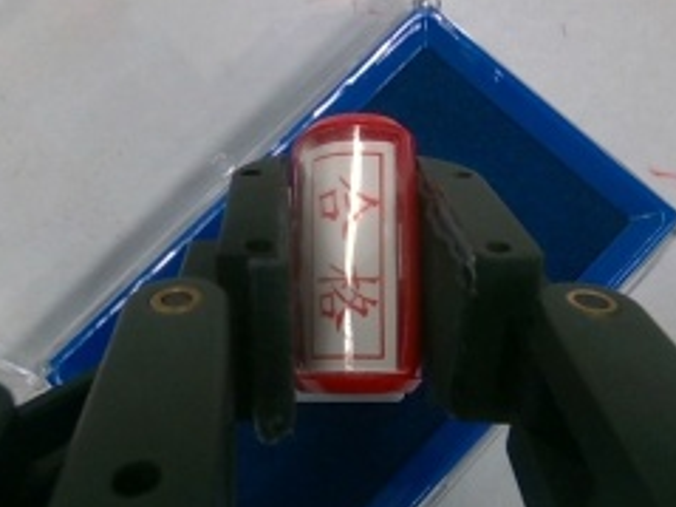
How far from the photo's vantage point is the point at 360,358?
0.329 ft

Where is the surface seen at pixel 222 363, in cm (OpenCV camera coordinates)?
(-1.3, 1.2, 6.8)

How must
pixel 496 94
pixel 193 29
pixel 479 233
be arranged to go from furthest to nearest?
pixel 193 29 > pixel 496 94 > pixel 479 233

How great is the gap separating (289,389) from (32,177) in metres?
0.118

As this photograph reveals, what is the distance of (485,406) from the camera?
0.300ft

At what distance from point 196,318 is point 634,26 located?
6.27 inches

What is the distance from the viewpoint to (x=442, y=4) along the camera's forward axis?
17.8 centimetres

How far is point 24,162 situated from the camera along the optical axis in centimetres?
16.8

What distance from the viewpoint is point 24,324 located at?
159 mm

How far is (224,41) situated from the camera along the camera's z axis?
0.176 meters

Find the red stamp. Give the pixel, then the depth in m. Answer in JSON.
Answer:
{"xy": [354, 261], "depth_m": 0.102}

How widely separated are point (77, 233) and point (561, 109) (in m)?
0.136

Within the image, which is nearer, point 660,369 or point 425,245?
point 660,369

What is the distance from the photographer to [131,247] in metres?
0.163

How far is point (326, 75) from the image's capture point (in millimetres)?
173

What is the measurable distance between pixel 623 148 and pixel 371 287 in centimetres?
10.4

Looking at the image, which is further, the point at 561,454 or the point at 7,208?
the point at 7,208

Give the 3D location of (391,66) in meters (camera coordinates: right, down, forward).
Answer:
(0.013, -0.047, 0.157)
